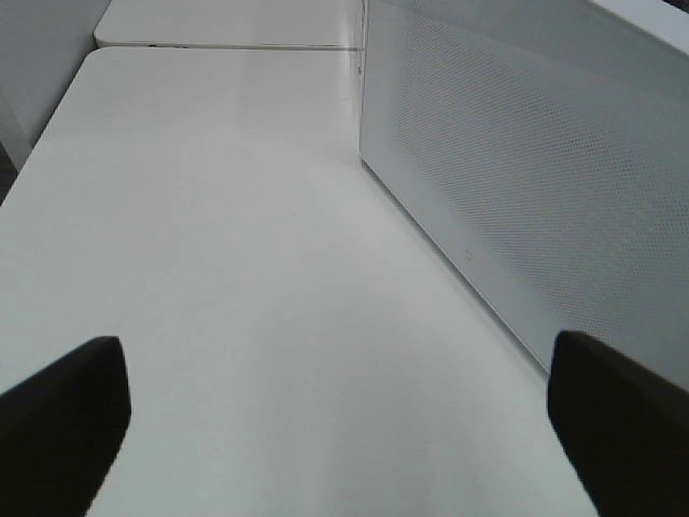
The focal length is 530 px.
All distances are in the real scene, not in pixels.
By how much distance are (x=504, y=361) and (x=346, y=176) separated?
23.0 centimetres

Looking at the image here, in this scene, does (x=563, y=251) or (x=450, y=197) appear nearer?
(x=563, y=251)

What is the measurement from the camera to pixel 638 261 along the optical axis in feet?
0.913

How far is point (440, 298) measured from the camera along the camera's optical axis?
0.425 metres

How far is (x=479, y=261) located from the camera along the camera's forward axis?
41.4 cm

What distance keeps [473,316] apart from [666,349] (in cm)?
15.0

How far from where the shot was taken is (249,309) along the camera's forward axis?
1.376 ft

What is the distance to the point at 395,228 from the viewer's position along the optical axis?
47.5 centimetres

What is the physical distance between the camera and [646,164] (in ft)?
0.838

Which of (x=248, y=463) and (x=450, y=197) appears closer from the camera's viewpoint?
(x=248, y=463)

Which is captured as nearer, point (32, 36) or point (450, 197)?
point (450, 197)

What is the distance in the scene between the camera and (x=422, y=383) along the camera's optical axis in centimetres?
37.8

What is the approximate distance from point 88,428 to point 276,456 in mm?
264

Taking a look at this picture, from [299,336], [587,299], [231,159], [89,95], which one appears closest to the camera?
[587,299]

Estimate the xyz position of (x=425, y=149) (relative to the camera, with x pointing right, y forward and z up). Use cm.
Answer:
(6.6, 42.4, 6.8)

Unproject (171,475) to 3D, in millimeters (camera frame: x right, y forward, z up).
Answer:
(-107, 337, -151)

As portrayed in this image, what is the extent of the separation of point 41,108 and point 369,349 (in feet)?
1.495

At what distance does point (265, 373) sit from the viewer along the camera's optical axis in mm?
384

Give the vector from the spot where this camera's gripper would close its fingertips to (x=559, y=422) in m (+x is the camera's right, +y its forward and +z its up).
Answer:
(0.048, -0.003, -0.010)

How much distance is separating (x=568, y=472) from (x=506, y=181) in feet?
0.619

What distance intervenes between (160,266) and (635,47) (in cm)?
36.9

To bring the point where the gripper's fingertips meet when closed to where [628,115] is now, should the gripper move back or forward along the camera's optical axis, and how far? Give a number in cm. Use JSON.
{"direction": "forward", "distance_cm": 13.5}

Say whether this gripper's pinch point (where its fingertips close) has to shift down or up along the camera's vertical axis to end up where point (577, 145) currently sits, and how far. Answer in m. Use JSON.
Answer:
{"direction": "up", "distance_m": 0.080}

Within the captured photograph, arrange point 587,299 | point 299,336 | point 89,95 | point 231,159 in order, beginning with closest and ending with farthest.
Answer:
point 587,299 → point 299,336 → point 231,159 → point 89,95

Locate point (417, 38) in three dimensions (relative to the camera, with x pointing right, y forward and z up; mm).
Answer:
(54, 386, 142)

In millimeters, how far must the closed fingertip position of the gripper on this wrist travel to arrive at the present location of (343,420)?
257

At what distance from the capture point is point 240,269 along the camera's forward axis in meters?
0.446
